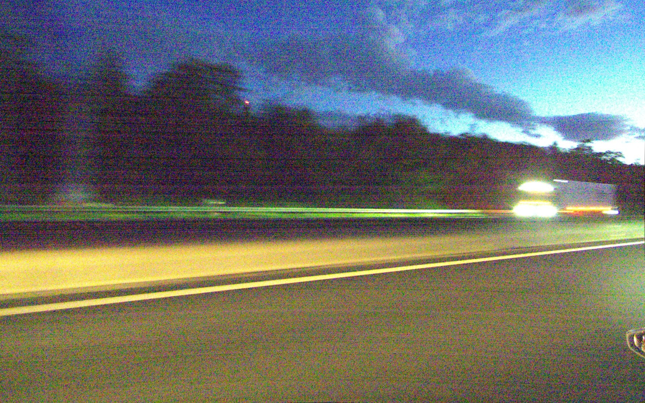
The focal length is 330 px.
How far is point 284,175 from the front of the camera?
108 feet

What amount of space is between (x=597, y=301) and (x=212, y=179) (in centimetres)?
2776

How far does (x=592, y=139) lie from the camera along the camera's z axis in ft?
255

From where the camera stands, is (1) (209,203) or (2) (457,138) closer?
(1) (209,203)

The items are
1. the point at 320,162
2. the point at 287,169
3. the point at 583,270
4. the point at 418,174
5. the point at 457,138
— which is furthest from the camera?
the point at 457,138

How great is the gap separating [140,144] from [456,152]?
40.5 m

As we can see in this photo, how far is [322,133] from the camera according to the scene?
109 feet

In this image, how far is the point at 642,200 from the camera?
7893 centimetres

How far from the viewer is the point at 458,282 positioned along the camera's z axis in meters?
6.29

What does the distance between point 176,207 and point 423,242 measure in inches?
881

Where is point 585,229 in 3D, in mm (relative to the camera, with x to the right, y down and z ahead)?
(11630, 1085, 14749)

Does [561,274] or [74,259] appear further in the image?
[561,274]

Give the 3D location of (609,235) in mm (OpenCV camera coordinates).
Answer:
(13442, 1419, 15604)

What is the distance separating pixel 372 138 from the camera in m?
41.8

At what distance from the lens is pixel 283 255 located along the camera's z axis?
7326mm

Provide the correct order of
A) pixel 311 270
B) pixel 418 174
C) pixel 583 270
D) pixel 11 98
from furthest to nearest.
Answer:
1. pixel 418 174
2. pixel 11 98
3. pixel 583 270
4. pixel 311 270

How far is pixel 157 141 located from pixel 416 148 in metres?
28.4

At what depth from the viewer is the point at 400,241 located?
30.1 feet

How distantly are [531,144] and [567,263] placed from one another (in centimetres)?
5692

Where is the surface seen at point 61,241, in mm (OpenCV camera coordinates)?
(-4345, 596, 5454)

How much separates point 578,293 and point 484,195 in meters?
48.5

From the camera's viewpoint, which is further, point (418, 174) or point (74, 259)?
point (418, 174)

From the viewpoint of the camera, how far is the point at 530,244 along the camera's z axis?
482 inches
